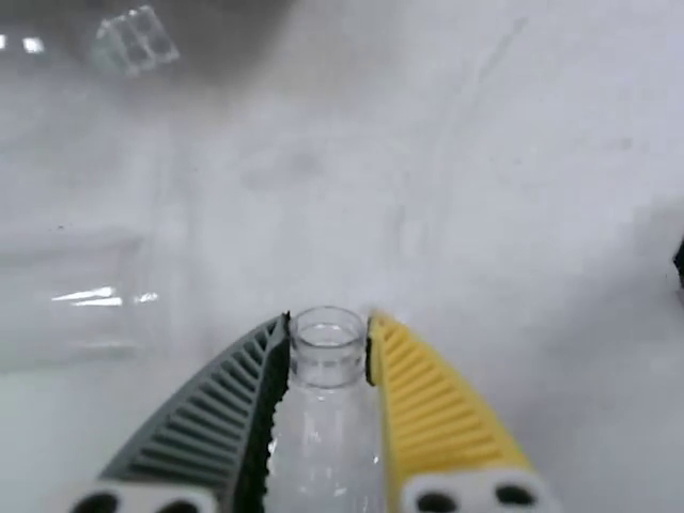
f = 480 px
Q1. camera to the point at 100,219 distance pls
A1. 16.1 cm

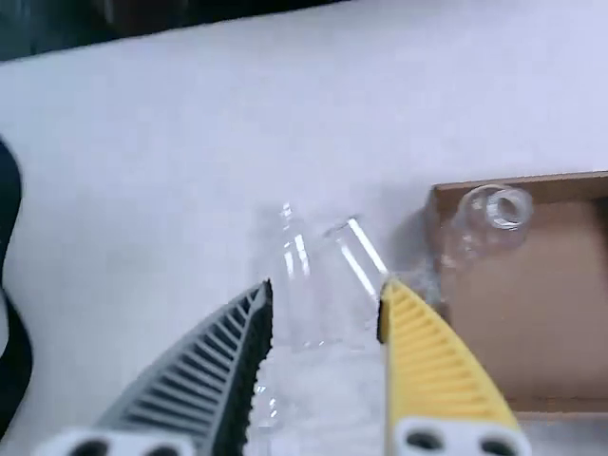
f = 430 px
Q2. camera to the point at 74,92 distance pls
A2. 42.3 cm

